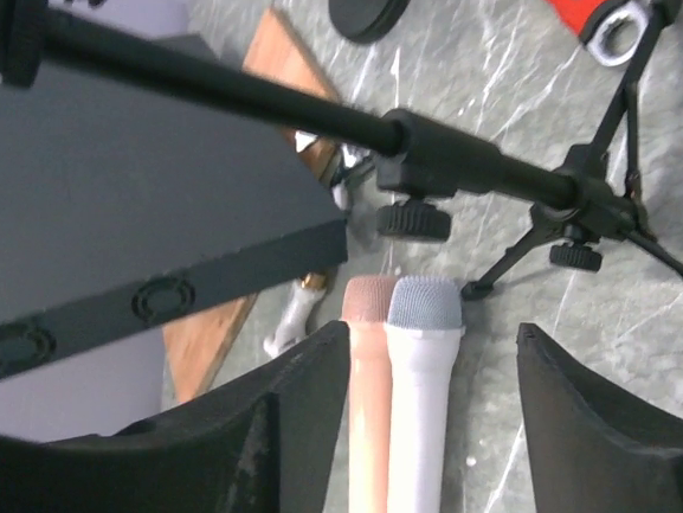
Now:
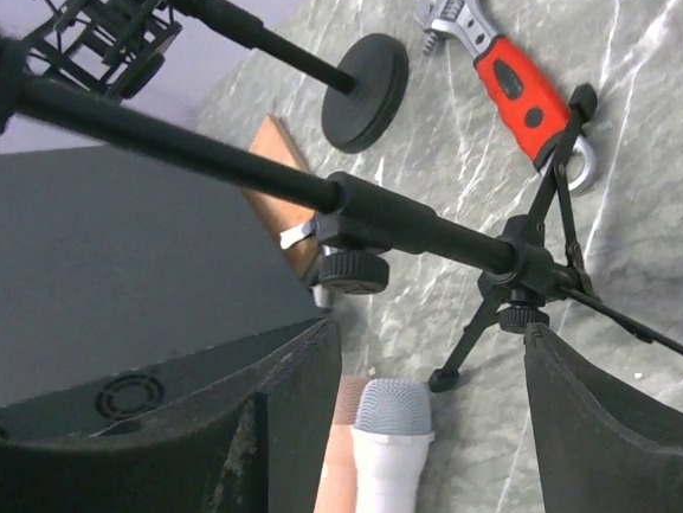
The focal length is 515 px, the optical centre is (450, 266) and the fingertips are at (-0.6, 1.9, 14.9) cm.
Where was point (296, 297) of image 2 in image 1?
[316, 200]
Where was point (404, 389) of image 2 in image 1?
[434, 287]
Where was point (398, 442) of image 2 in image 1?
[431, 336]
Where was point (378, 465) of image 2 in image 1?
[412, 358]
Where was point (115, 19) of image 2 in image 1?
out of view
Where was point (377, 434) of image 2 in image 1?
[410, 329]
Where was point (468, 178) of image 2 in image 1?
[494, 67]
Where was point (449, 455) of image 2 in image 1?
[480, 348]
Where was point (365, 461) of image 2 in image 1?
[399, 356]
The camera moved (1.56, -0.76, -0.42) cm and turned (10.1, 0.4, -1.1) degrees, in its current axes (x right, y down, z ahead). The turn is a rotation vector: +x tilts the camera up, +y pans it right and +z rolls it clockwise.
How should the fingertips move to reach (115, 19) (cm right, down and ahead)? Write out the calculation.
Match in image 1: out of view, so can't triangulate
Estimated depth ≈ 27.9 cm
Right of the camera ≈ -18.4 cm
Down from the camera ≈ -13.6 cm
From the fingertips = (right, down, depth) - fingertips = (-18.4, -13.6, 27.9) - (-0.6, 1.9, 14.9) = (-17.8, -15.5, 13.0) cm
Between the fingers? no
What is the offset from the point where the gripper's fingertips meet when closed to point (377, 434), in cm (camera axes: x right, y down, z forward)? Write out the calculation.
Match in image 1: (410, 329)
Lens distortion: small
Corrected for the turn = (410, 329) rotated by (-10.1, -0.4, 1.1) degrees = (403, 423)
Shift in x = 403 - 377 = 26 px
Pixels from centre = 403 - 450 = -47 px
Depth = (focal length · move right - pixels from centre · move ahead) / shift = (515 · 1.56 - (-47) · (-0.42)) / 26 = (803.4 - 19.74) / 26 = 783.66 / 26 = 30.1 cm
Right of the camera = (x - centre x) · depth / focal length = (377 - 450) · 30.1 / 515 = -4.3 cm
Down from the camera = (y - centre y) · depth / focal length = (434 - 266) · 30.1 / 515 = 9.8 cm
From the fingertips = (right, down, depth) - fingertips = (-4.3, 9.8, 30.1) - (-0.6, 1.9, 14.9) = (-3.7, 7.9, 15.2) cm
Between the fingers? no
